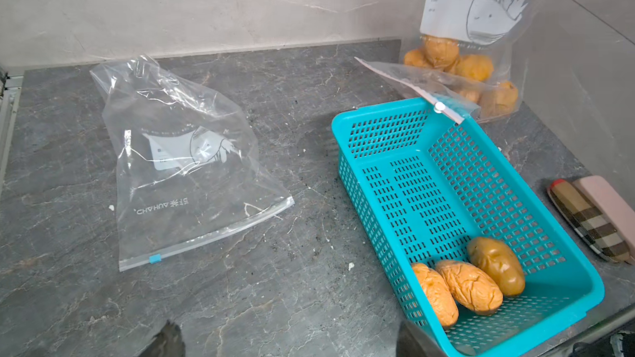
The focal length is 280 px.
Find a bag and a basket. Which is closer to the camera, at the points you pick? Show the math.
Bag: pixel (195, 188), depth ≈ 46.1 cm
Basket: pixel (434, 188), depth ≈ 53.3 cm
Comparison: 46.1 < 53.3
Answer: bag
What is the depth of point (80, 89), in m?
0.536
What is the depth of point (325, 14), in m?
0.690
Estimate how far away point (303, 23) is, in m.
0.689
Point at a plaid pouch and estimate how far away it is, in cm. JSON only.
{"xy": [582, 213], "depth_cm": 51.4}
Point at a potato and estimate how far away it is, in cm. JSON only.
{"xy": [490, 252], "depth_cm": 42.2}
